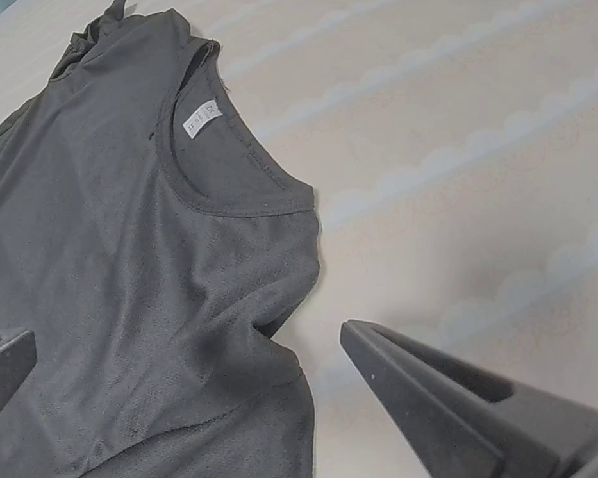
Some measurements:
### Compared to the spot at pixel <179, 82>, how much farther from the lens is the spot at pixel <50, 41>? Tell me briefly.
Roughly 0.150 metres.

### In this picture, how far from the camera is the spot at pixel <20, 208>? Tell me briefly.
Roughly 0.233 metres from the viewpoint.

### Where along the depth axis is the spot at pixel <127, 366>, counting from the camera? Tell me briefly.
Close to 0.168 metres.

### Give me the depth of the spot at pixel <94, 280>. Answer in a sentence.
I'd estimate 0.193 metres.

